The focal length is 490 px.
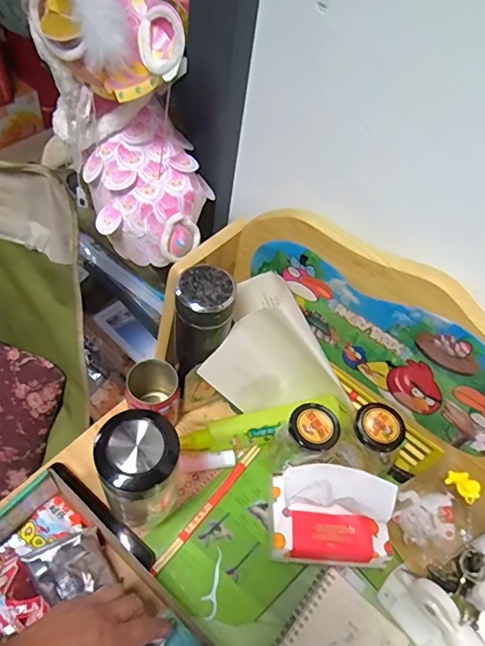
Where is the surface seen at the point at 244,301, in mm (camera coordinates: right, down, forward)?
(2, -25, 580)

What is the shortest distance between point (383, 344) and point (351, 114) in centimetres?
27.1

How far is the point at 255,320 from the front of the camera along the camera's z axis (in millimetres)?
558

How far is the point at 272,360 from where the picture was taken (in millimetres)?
604

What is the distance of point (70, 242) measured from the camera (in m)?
0.750

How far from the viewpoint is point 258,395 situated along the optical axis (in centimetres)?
62.4

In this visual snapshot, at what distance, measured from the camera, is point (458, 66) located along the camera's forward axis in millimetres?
549

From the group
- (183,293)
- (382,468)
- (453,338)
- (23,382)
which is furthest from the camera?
(23,382)

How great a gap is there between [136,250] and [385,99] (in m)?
0.334

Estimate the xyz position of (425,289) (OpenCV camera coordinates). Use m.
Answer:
(0.167, -0.031, 0.452)

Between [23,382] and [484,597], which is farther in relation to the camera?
[23,382]

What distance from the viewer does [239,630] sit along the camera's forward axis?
1.659ft

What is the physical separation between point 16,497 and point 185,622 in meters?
0.209

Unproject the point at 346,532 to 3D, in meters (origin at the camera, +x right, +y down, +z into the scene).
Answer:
(0.111, 0.225, 0.527)

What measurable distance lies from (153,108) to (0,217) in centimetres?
37.1

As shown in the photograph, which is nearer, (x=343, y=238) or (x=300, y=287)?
(x=343, y=238)

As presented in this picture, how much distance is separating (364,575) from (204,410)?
0.886ft

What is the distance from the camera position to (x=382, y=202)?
2.127ft

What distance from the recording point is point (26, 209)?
733 millimetres

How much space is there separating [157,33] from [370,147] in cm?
29.8

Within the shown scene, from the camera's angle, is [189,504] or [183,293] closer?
[183,293]

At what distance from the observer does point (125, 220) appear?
1.664 feet

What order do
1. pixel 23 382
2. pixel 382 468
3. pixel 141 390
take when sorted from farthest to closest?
1. pixel 23 382
2. pixel 141 390
3. pixel 382 468
